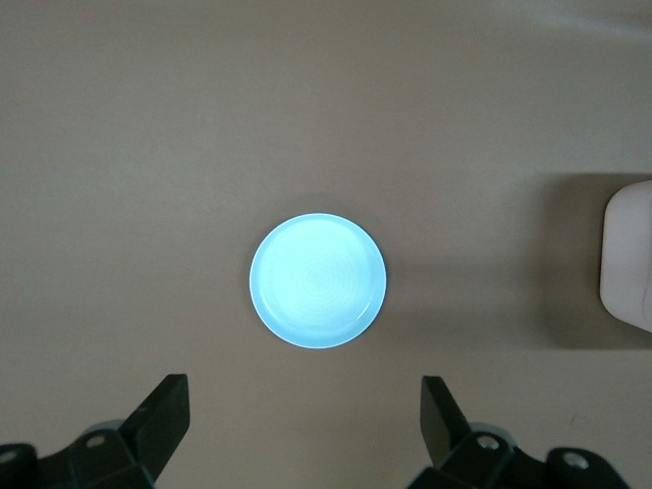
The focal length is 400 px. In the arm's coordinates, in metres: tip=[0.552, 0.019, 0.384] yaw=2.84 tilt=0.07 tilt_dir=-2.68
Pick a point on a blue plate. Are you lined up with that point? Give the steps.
Blue plate: pixel (318, 280)
Going straight down, the gripper lands at: (308, 282)
Gap right in the picture ~ 0.013 m
Gap up in the picture ~ 0.002 m
Picture right, in the arm's axes = (cos(yaw), sin(yaw)) = (cos(2.84), sin(2.84)) = (-0.955, 0.297)
Picture up, in the arm's axes = (-sin(yaw), cos(yaw)) = (-0.297, -0.955)
Move = gap right * picture right + gap up * picture up = 0.013 * (-0.955, 0.297) + 0.002 * (-0.297, -0.955) = (-0.013, 0.002) m
New position = tip + move = (0.552, 0.019) + (-0.013, 0.002) = (0.539, 0.021) m
Distance to move = sqrt((-0.013)**2 + 0.002**2) = 0.013 m
Lined up (within 0.02 m)? 0.013 < 0.02, so yes
